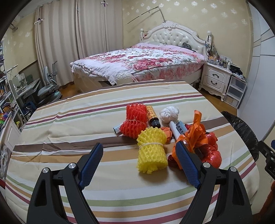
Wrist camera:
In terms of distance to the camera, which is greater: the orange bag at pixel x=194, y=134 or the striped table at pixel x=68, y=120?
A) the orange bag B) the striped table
B) the striped table
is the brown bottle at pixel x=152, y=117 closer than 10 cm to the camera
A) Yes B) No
B) No
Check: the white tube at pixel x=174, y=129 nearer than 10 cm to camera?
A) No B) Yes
A) No
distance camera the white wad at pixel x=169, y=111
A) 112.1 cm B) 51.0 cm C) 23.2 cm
C) 23.2 cm
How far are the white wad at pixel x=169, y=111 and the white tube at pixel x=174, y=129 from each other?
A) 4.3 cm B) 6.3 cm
A) 4.3 cm
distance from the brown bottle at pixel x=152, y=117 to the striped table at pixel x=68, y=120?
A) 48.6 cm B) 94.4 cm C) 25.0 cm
C) 25.0 cm
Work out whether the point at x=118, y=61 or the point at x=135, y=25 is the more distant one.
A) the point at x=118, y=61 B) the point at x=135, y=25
B) the point at x=135, y=25
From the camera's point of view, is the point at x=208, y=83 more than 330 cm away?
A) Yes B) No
B) No
